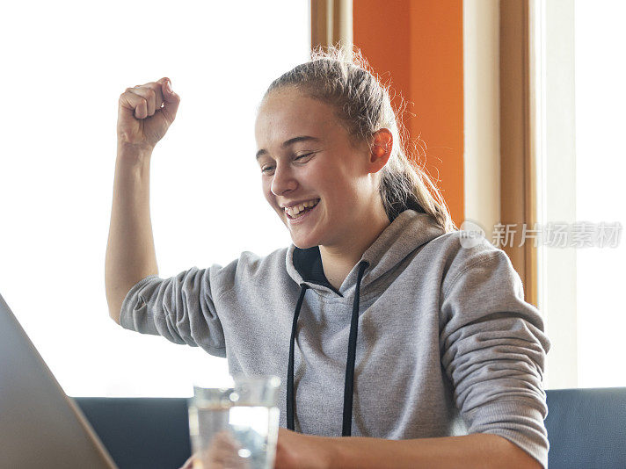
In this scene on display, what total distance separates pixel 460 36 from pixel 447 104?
0.78 ft

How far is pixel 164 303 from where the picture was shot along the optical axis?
1441 mm

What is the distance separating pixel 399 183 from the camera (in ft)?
4.65

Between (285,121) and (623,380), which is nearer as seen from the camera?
(285,121)

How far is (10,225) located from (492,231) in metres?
1.66

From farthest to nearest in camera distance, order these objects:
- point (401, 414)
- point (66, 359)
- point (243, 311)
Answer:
point (66, 359)
point (243, 311)
point (401, 414)

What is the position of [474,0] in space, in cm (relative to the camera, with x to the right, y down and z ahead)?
(56, -82, 257)

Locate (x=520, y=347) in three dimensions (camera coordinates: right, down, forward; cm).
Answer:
(29, 16, 102)

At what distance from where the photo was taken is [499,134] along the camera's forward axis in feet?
8.61

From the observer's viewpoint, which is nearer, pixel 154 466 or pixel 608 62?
pixel 154 466

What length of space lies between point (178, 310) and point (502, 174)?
1548 mm

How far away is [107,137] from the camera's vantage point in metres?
2.48

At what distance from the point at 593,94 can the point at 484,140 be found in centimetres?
42

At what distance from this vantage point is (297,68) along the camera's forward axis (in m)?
1.38

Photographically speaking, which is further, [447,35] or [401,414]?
[447,35]

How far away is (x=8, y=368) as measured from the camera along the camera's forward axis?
598 millimetres

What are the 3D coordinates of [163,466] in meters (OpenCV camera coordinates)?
(-0.25, 0.39, 1.22)

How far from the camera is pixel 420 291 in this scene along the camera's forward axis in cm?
120

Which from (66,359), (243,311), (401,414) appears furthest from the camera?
(66,359)

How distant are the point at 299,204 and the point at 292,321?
0.69 ft

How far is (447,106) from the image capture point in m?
2.57

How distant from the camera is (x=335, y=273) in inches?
53.6

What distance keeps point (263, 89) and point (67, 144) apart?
690 millimetres
